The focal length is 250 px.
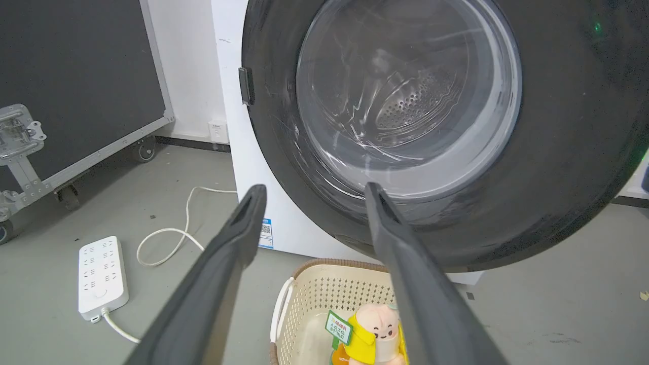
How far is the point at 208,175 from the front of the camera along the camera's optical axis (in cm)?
103.7

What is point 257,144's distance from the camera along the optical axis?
50.7 centimetres

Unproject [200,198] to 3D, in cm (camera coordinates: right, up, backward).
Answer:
(-44.1, -8.0, -90.5)

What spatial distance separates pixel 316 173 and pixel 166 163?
93.0 cm

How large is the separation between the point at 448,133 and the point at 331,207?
0.261 m

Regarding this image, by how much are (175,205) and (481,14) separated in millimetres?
972

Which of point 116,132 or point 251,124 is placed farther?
point 116,132

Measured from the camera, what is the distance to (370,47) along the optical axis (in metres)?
0.413

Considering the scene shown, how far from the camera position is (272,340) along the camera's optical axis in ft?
1.194

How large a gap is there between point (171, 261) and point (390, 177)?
622 millimetres

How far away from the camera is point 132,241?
0.729 m

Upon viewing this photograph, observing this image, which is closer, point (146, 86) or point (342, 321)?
point (342, 321)

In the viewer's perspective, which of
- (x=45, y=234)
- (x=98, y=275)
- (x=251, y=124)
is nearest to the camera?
(x=251, y=124)

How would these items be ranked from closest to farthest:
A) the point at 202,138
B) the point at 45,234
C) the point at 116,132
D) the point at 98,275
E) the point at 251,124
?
the point at 251,124 < the point at 98,275 < the point at 45,234 < the point at 116,132 < the point at 202,138

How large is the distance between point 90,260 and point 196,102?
2.436 ft

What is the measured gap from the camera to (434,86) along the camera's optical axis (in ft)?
1.385

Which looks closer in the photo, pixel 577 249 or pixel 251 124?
pixel 251 124

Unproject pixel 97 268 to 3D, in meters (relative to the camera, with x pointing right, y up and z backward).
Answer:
(-0.565, -0.233, -0.607)

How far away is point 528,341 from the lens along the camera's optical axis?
1.705 ft

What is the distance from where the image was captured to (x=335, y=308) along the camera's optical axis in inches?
21.61

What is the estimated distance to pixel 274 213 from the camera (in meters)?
0.599

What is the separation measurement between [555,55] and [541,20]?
0.159 ft

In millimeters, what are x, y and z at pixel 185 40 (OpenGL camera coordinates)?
(-544, 554, -977)
